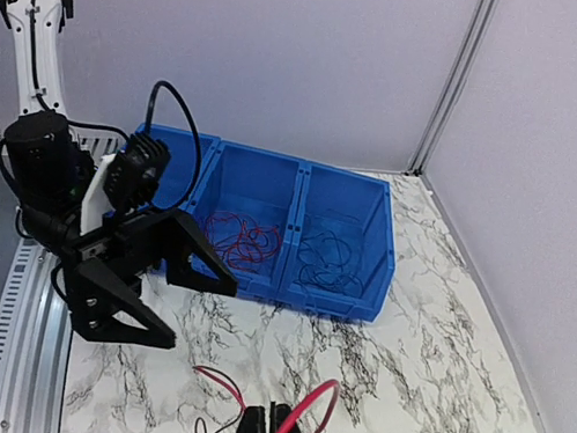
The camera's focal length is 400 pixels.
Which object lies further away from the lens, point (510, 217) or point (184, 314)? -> point (510, 217)
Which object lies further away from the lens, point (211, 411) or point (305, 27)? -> point (305, 27)
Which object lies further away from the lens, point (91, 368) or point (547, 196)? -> point (547, 196)
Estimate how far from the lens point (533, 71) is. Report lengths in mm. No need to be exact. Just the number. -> 598
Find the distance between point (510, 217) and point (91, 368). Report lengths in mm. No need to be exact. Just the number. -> 735
